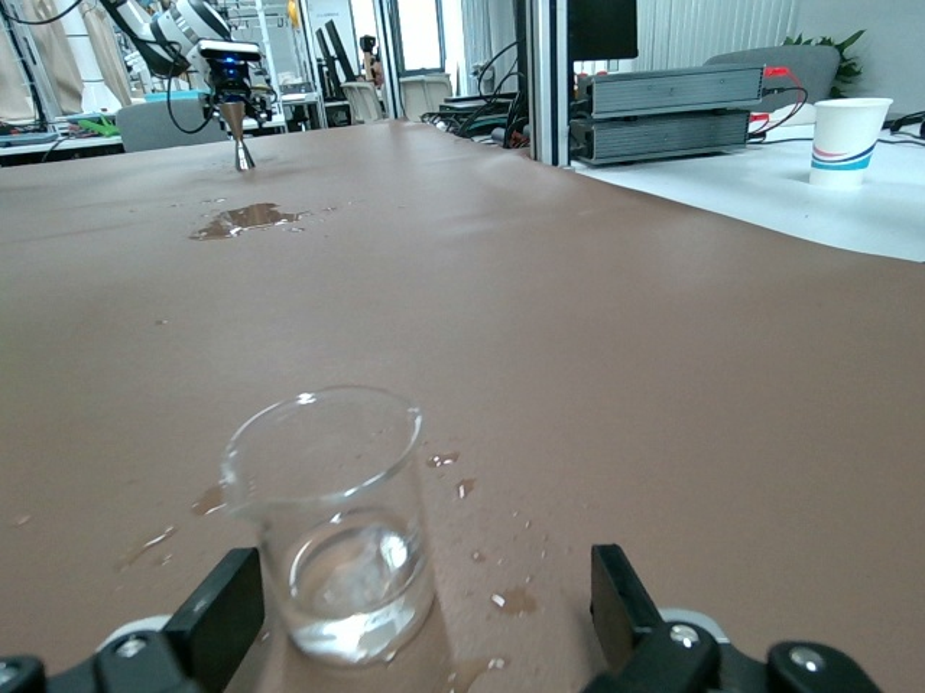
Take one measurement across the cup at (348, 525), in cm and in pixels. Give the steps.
Real size ≈ 5.4 cm
Opposite edges: (258, 532), (422, 520)
Apparent size = √((422 − 258)² + (532 − 520)²) = 164 px
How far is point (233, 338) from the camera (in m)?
0.35
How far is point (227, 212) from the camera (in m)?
0.71
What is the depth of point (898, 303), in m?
0.32
